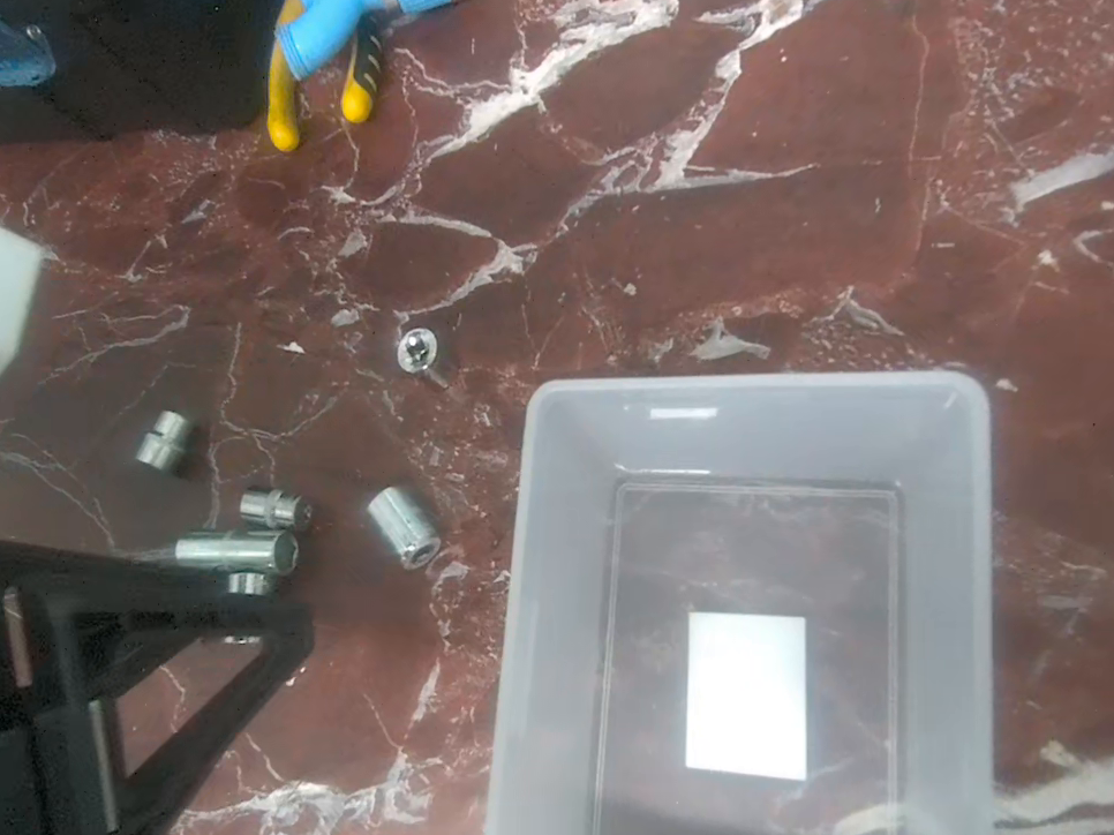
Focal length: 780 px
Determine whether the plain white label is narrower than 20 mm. No.
